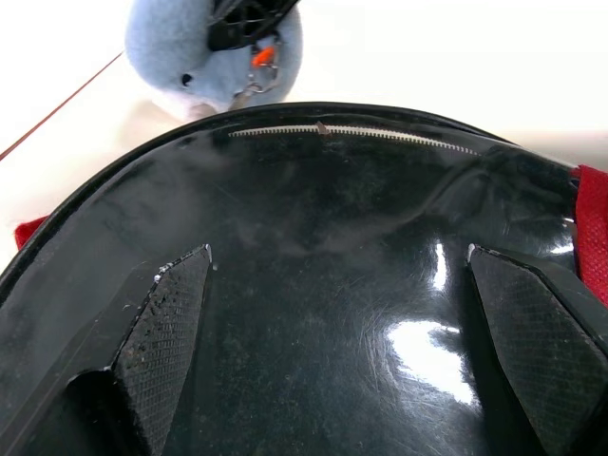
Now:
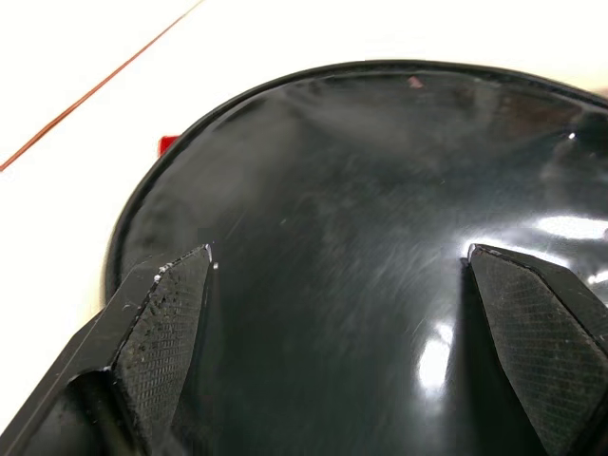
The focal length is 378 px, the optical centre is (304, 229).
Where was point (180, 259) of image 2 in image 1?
on the gripper
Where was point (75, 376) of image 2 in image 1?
on the gripper
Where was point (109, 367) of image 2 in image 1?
on the gripper
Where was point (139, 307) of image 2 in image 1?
on the gripper
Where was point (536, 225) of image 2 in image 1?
hidden
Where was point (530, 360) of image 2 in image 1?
on the gripper
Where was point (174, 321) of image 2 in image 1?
on the gripper
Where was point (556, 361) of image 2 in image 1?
on the gripper
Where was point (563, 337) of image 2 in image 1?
on the gripper
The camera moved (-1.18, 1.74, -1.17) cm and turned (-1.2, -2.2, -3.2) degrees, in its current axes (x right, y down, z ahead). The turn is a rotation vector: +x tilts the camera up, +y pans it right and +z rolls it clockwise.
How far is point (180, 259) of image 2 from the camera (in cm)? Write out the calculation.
Same point in image 1: it moves with the camera, so can't triangulate
Depth ~ 8.3 cm
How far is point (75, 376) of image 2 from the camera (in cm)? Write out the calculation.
Same point in image 1: it moves with the camera, so can't triangulate
Depth ~ 5.4 cm
